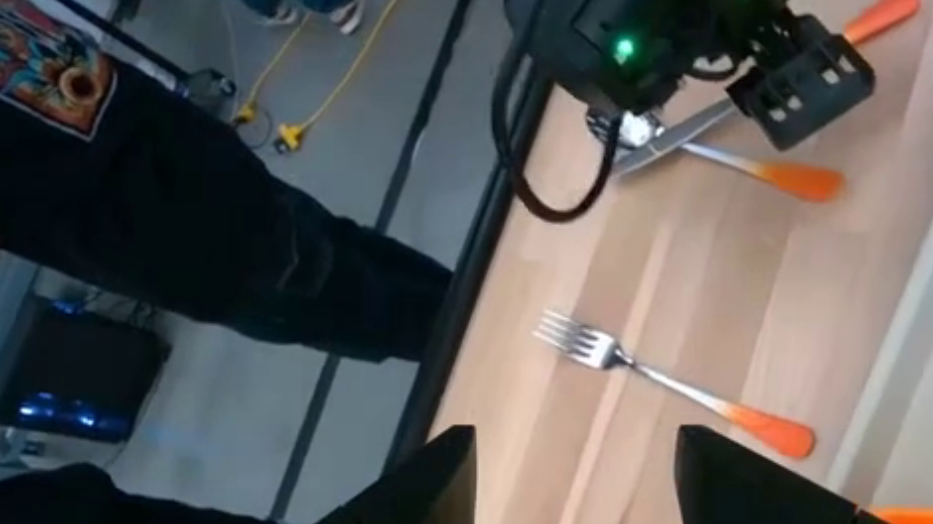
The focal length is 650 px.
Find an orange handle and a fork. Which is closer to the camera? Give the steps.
Orange handle: pixel (785, 435), depth ≈ 38.5 cm
Fork: pixel (574, 338), depth ≈ 49.1 cm
Depths: 38.5 < 49.1
Closer to the camera: orange handle
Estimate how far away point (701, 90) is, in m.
0.496
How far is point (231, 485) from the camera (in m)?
2.306
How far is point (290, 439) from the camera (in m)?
2.168
